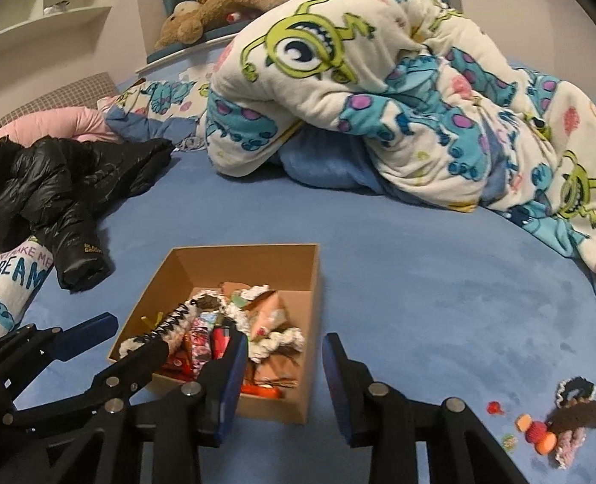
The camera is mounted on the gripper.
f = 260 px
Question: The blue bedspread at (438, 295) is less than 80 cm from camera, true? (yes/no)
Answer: Yes.

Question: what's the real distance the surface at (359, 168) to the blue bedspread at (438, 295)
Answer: 29.2 cm.

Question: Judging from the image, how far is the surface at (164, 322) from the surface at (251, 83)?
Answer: 39.4 cm.

